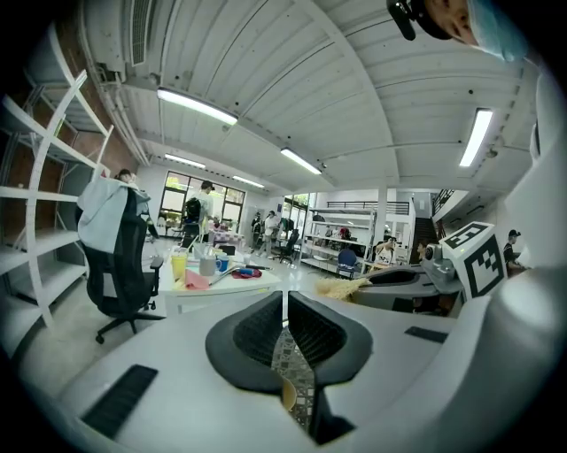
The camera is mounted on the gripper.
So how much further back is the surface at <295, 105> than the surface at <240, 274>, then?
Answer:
0.91 m.
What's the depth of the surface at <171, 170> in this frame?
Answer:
3.71 m.
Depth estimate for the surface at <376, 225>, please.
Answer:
3.09 m.
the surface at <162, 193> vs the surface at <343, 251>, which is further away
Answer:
The surface at <162, 193>.
